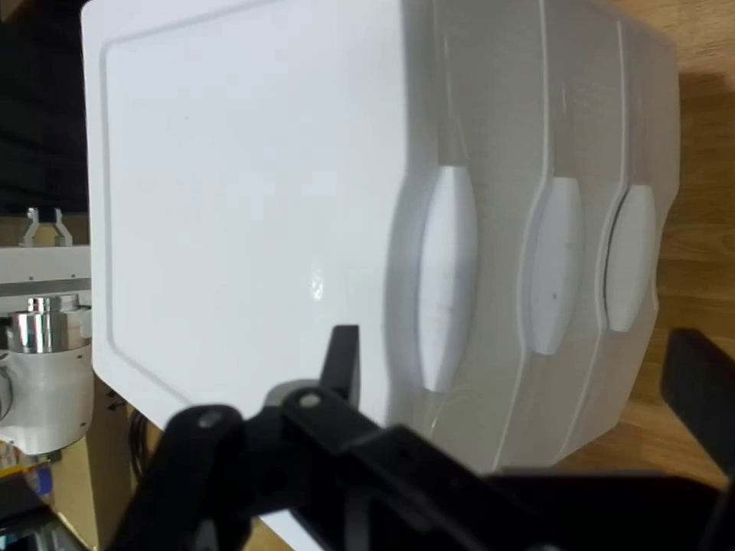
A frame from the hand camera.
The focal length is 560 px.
How far back from the lens is pixel (556, 305)? Reply in plain English.
Approximately 262mm.
Tell me if pixel (2, 471) is farther away than pixel (243, 396). Write 1 for yes and 0 for no.
1
How much more remote from the camera is pixel (557, 436) than pixel (268, 210)? Reply in plain English.
That's about 57mm.
What's the camera's distance to pixel (406, 513)? Reply in plain English.
I'd say 83mm.
Could you estimate how far pixel (122, 178) is from the camera? Reply in plain English.
411mm or so.
What's the as-the-crow-flies distance from pixel (2, 471) to pixel (122, 178)? Reply in plain English.
About 1358mm.
